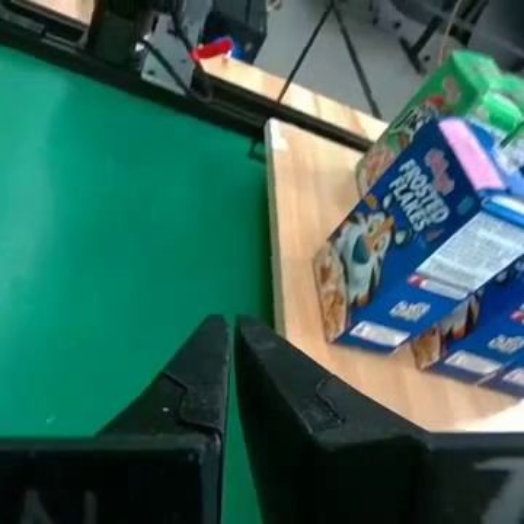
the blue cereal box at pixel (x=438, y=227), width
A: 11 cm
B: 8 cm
B: 8 cm
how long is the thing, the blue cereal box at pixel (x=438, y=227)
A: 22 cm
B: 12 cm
B: 12 cm
